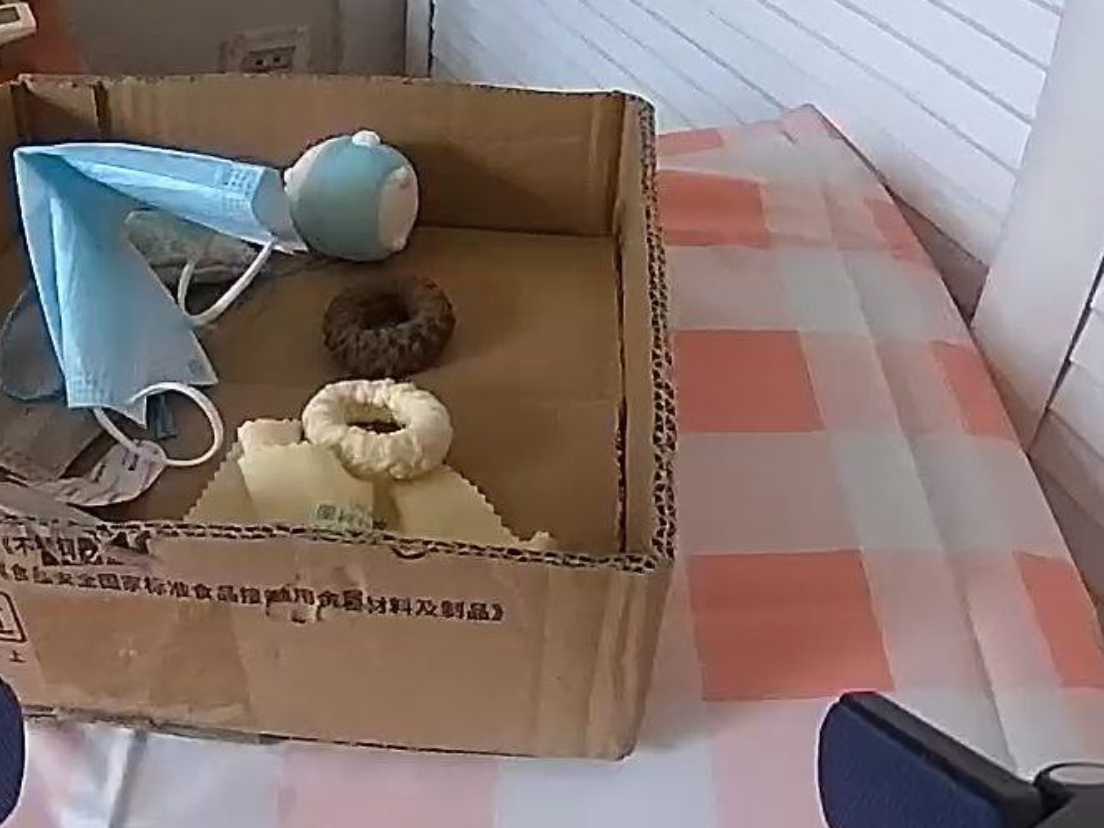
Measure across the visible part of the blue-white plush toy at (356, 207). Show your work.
Real size ≈ 4.6 cm
Opposite edges: (339, 137), (370, 260)
Apparent size = √((370 − 339)² + (260 − 137)²) = 127 px
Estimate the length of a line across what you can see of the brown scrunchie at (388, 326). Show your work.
Real size ≈ 4.5 cm
Opposite edges: (325, 343), (455, 313)
Apparent size = √((455 − 325)² + (343 − 313)²) = 133 px
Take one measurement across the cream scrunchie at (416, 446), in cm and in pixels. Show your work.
Real size ≈ 4.2 cm
Opposite edges: (303, 431), (451, 431)
Apparent size = 451 − 303 = 148 px
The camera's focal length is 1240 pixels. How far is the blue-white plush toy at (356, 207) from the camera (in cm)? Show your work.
Distance = focal length × real size ÷ apparent size = 1240 × 4.6 ÷ 127 = 44.9 cm
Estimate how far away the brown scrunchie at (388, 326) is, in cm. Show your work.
Distance = focal length × real size ÷ apparent size = 1240 × 4.5 ÷ 133 = 42.0 cm
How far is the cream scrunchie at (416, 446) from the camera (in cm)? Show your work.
Distance = focal length × real size ÷ apparent size = 1240 × 4.2 ÷ 148 = 35.2 cm
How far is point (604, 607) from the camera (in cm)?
26.6
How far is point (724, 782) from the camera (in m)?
0.302
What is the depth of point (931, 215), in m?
0.532
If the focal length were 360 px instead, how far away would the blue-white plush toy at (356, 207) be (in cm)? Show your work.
Distance = focal length × real size ÷ apparent size = 360 × 4.6 ÷ 127 = 13.0 cm
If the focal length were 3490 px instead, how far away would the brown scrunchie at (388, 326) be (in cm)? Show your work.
Distance = focal length × real size ÷ apparent size = 3490 × 4.5 ÷ 133 = 118.1 cm
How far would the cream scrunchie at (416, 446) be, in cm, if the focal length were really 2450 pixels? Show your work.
Distance = focal length × real size ÷ apparent size = 2450 × 4.2 ÷ 148 = 69.5 cm
